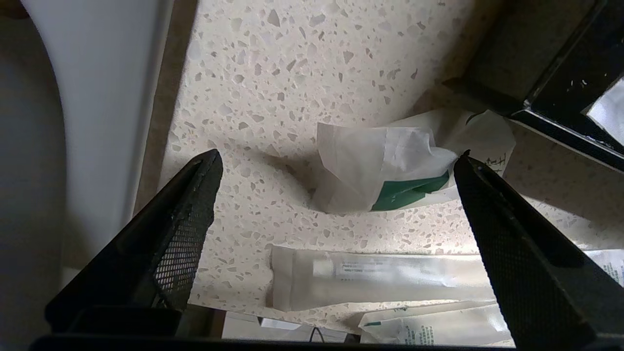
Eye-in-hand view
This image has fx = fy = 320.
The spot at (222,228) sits 15.6 centimetres from the camera.
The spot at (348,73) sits 12.9 centimetres from the camera.
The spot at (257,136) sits 13.7 centimetres from the camera.
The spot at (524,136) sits 14.9 centimetres from the camera.
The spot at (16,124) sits 74.4 centimetres from the camera.
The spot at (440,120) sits 13.6 centimetres from the camera.
